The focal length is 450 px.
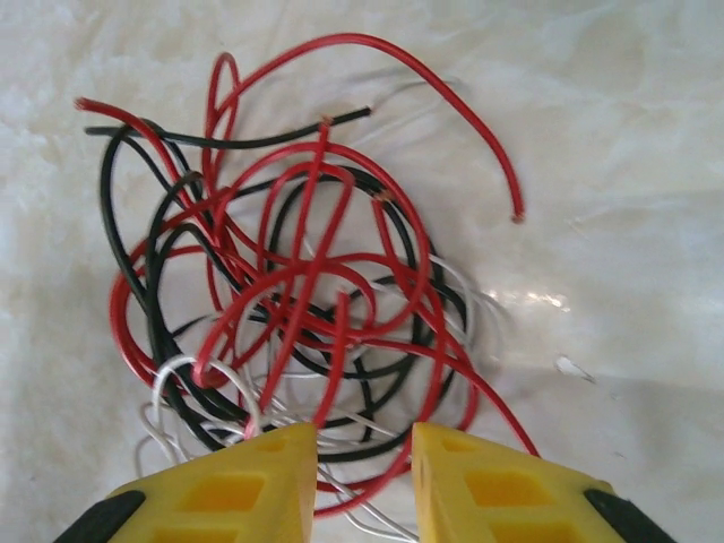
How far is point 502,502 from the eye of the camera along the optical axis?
73 mm

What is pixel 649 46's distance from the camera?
0.130 metres

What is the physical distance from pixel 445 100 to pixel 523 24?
3.4 centimetres

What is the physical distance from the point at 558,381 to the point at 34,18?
38.3cm

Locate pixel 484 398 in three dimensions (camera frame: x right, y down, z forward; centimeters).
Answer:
(4.2, 4.2, 15.1)

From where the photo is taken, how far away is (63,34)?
0.914ft

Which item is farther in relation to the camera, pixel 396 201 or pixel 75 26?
pixel 75 26

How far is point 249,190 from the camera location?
0.649 ft

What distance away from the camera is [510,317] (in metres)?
0.148

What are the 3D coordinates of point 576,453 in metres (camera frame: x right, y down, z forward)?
(0.066, 0.055, 0.137)

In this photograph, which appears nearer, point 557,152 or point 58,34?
point 557,152

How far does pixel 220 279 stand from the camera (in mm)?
210

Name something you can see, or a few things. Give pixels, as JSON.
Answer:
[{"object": "cables", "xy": [306, 294]}]

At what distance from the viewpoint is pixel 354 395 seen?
0.571 feet

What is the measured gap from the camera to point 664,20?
129 mm

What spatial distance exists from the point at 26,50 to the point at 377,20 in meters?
0.272

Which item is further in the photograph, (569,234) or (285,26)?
(285,26)

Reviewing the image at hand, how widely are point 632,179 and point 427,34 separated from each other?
0.089 m
